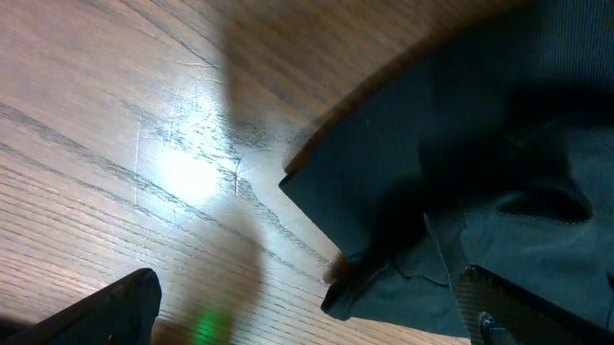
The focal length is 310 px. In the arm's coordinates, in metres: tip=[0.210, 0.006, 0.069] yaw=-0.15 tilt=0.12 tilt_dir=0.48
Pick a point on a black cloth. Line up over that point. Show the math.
Black cloth: pixel (457, 177)
Where the gripper would land: (292, 177)
Gap right in the image ≈ 0.092 m
Gap up in the image ≈ 0.000 m
Image right, in the arm's axes = (cos(yaw), sin(yaw)) = (cos(-0.15), sin(-0.15)) = (0.989, -0.149)
Image up, in the arm's axes = (-sin(yaw), cos(yaw)) = (0.149, 0.989)
Move = gap right · image right + gap up · image up = 0.092 · (0.989, -0.149) + 0.000 · (0.149, 0.989) = (0.091, -0.014) m
Target = tip + move = (0.210, 0.006) + (0.091, -0.014) = (0.301, -0.008) m
Length of the move = √(0.091² + (-0.014)²) = 0.092 m
Lined up before moving (within 0.02 m)? 0.092 ≥ 0.02, so no
